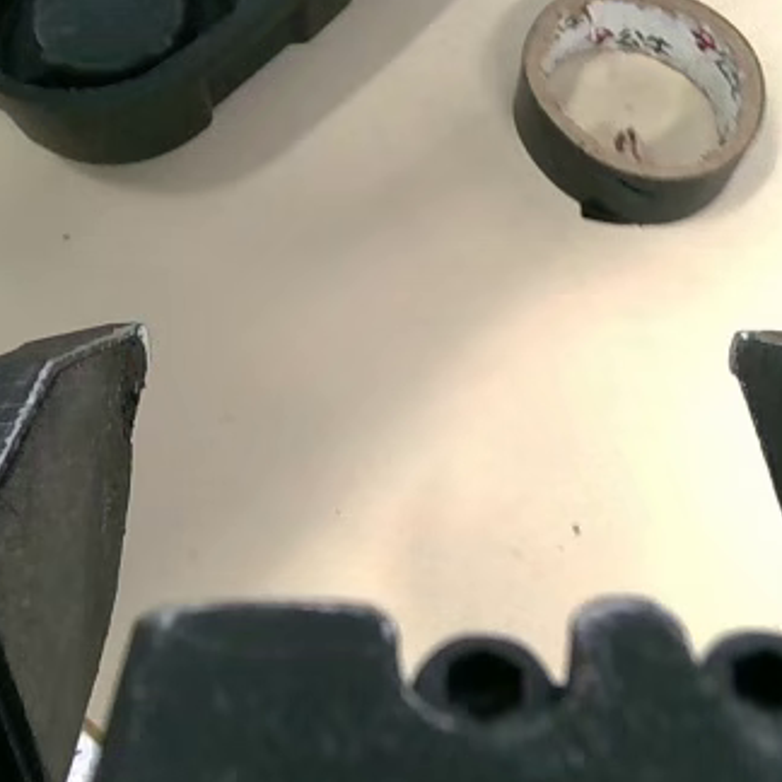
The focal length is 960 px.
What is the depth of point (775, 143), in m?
0.212
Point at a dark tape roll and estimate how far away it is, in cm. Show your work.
Location: (614, 177)
Endpoints: (520, 85), (759, 123)
Size in the image = sqrt((759 - 520)^2 + (123 - 85)^2) = 242 px
True size ≈ 5.0 cm
Depth = focal length * true size / size in the image = 960 * 5.0 / 242 = 19.8 cm
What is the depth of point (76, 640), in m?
0.076
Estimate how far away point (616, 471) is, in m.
0.186
